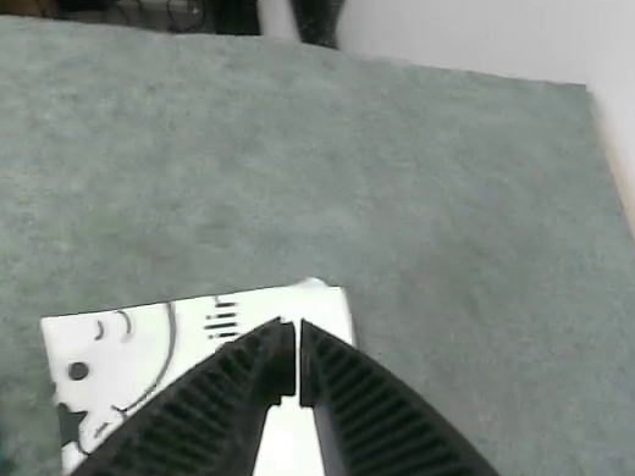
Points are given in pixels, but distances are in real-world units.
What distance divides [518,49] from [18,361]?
55.9cm

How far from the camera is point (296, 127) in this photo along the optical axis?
40.5 cm

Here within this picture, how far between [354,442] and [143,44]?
0.373 metres

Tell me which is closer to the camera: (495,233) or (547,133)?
(495,233)

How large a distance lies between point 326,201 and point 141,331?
153 mm

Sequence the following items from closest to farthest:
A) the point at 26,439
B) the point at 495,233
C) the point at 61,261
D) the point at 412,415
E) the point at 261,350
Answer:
the point at 412,415, the point at 261,350, the point at 26,439, the point at 61,261, the point at 495,233

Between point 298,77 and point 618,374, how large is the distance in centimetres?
32.1

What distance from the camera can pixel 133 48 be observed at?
0.394 m

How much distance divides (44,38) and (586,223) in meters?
0.421

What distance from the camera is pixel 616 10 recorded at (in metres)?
0.481

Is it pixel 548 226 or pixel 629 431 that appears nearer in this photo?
pixel 629 431

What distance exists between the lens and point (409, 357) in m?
0.364

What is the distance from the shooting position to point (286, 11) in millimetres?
1166

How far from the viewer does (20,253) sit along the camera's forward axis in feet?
1.072

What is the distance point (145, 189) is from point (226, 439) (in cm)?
29.2

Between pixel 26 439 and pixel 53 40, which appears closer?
pixel 26 439

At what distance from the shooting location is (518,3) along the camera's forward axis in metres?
0.604

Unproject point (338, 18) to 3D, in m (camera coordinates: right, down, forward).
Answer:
(0.043, -0.437, 1.118)

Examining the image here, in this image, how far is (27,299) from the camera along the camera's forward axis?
12.53 inches

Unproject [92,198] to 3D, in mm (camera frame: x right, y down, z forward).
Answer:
(-140, -25, 349)

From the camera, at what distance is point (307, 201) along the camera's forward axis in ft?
1.266

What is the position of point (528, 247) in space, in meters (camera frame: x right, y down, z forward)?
(0.160, 0.007, 0.420)

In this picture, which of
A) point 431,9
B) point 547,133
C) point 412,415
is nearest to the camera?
point 412,415
